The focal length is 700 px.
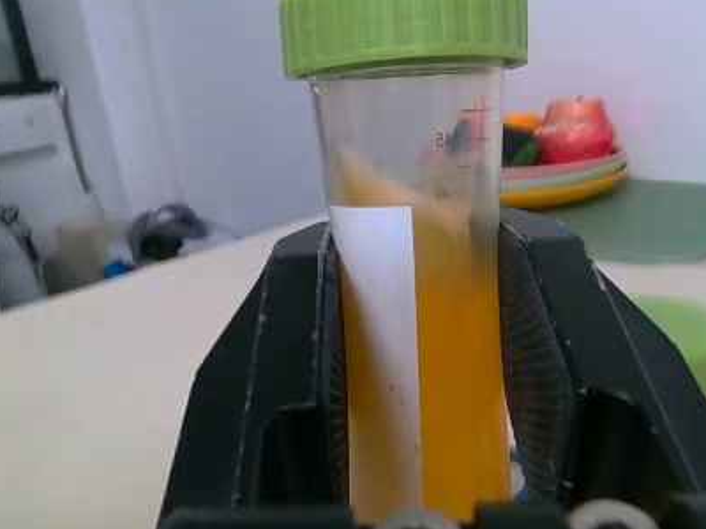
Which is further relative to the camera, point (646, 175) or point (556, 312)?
point (646, 175)

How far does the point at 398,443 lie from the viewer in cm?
9.2

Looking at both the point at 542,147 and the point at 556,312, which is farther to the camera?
the point at 542,147

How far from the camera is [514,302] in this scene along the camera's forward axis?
8.7cm

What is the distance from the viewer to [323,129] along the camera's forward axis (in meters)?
0.088

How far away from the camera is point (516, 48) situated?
82 mm

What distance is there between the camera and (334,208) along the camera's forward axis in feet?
0.296

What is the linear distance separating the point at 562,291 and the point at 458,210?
1.6cm

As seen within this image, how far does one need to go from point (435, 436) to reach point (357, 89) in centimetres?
4.5

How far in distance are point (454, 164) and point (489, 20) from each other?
0.017 m

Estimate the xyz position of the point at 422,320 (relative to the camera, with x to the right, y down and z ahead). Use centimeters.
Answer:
(0.9, 0.7, 8.7)

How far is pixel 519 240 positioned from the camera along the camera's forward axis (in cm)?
8.7

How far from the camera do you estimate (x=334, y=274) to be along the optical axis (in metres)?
0.087

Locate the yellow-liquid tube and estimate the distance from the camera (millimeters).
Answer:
[422, 290], 86 millimeters

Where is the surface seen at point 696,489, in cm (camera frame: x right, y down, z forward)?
(3.2, 2.1, 6.6)

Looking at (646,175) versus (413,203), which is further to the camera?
(646,175)

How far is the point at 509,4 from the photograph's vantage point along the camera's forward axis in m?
0.080

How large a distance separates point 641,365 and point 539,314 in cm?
1.2
